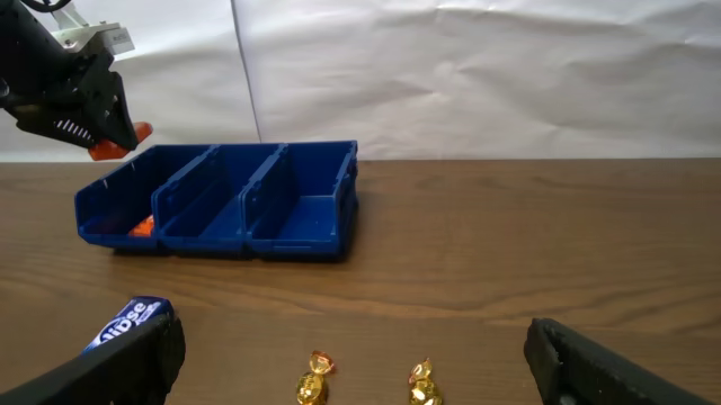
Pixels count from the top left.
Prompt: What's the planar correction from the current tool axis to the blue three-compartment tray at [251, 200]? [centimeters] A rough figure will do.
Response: Move the gripper 11 cm to the left and 10 cm down.

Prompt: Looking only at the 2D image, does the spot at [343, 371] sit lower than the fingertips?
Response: Yes.

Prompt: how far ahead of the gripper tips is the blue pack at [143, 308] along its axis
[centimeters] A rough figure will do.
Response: It's 16 cm.

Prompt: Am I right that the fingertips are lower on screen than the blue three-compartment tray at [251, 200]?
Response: Yes.

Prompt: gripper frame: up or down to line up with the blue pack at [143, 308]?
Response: In the gripper's own frame, the vertical direction toward the blue pack at [143, 308] is down.

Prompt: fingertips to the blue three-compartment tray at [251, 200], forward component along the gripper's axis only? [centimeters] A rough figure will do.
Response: Still 26 cm.

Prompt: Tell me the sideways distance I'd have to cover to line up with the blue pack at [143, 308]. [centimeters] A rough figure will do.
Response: From here, 19 cm to the left.

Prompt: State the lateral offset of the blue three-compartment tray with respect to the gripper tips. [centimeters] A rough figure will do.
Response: Approximately 11 cm to the left.

